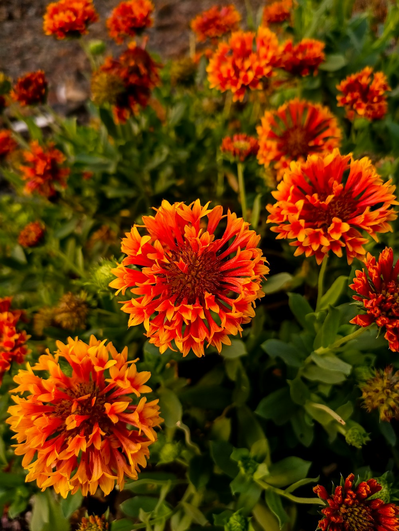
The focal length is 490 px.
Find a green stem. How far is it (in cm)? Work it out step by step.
Position in the image: (242, 189)
Edge pixels: (239, 162), (245, 220)
Size in pixels = sqrt((245 - 239)^2 + (220 - 162)^2) = 58 px
Physical size: about 4.0 cm
Depth = focal length * physical size / size in pixels = 490 * 4.0 / 58 = 33.8 cm
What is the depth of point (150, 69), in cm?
39.9
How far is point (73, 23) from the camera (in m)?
0.385
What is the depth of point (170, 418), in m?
0.305
